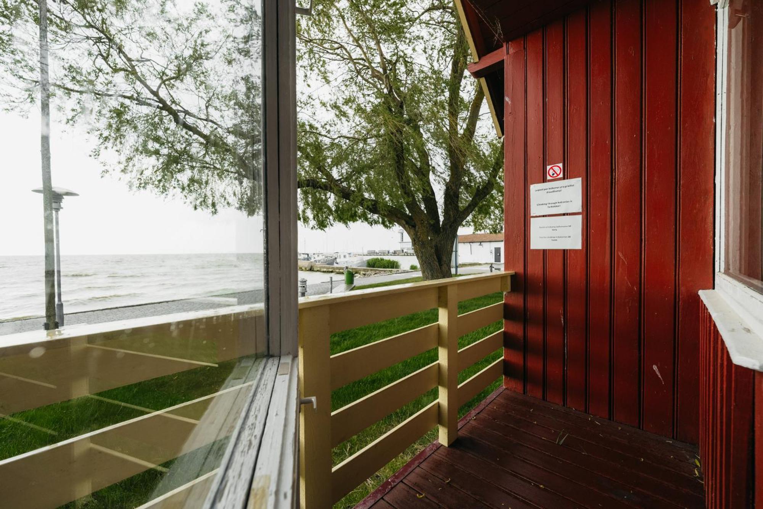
Question: how far apart the wooden railing post at pixel (322, 409) and the balcony railing at pixel (383, 357)
I need it in metres.
Answer: 0.33

Question: distance from the spot at pixel (680, 338) to the wooden fence railing cap at pixel (395, 289)? I need it in metres.
Answer: 1.33

Question: I need the actual distance from the spot at pixel (39, 209) to the spot at pixel (16, 202), not the on-screen one. I need it in metres.
Answer: 0.02

Question: Which is further into the scene, the wooden fence railing cap at pixel (395, 289) or the wooden railing post at pixel (322, 409)?
Answer: wooden fence railing cap

